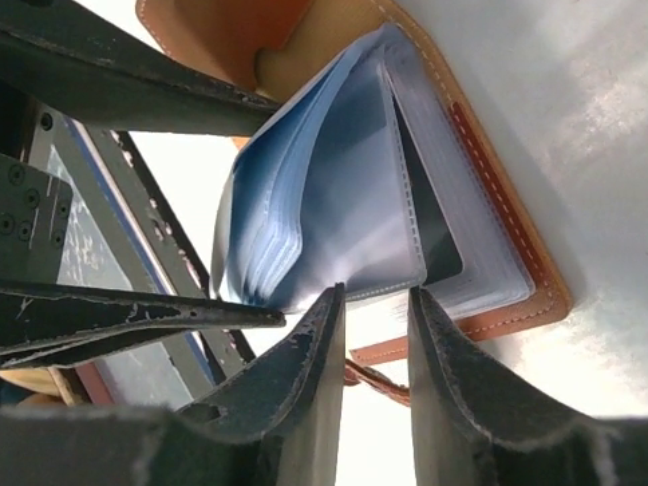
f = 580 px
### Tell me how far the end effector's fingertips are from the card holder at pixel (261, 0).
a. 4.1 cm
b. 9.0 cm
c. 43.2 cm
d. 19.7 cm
b. 9.0 cm

